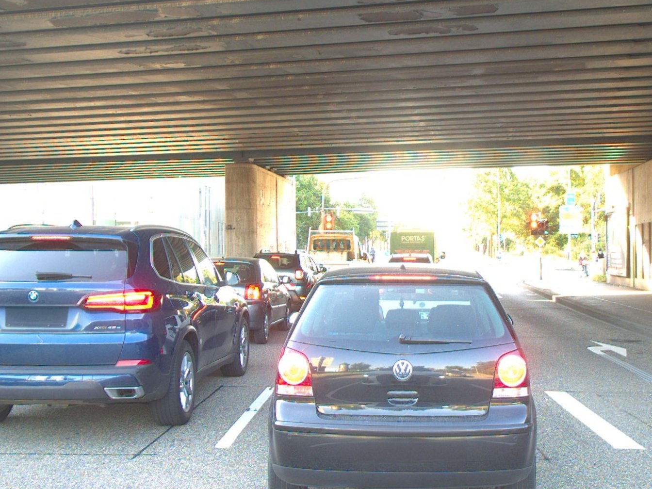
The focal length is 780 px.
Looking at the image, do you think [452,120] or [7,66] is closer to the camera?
[7,66]

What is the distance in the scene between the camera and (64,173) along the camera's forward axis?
1459 inches

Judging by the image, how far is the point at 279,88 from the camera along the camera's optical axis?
18016 millimetres

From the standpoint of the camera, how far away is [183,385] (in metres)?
6.82

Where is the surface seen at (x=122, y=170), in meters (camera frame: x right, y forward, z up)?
(-9.12, 36.05, 3.18)

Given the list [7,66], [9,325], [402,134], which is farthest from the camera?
[402,134]

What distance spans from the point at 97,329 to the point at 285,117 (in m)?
15.6

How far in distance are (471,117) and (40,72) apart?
11.1 meters

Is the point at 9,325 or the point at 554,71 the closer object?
the point at 9,325

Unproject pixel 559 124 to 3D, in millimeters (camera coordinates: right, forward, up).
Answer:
(7077, 23369, 3468)

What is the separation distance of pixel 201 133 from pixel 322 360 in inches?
814

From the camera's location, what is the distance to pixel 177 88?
17.6 meters

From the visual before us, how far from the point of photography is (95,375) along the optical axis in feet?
20.7

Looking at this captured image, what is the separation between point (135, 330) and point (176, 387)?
27.8 inches

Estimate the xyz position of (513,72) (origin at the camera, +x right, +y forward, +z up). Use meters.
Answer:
(3.88, 15.98, 3.40)

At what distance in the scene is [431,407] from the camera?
4247 mm

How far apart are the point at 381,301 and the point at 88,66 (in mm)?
12745

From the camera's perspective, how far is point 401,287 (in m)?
4.62

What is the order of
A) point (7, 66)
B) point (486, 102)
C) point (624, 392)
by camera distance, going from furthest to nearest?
point (486, 102) → point (7, 66) → point (624, 392)

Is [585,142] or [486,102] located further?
[585,142]

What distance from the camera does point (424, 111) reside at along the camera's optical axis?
67.5 ft

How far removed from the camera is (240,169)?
30.5 metres

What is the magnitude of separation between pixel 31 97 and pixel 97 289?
45.7ft
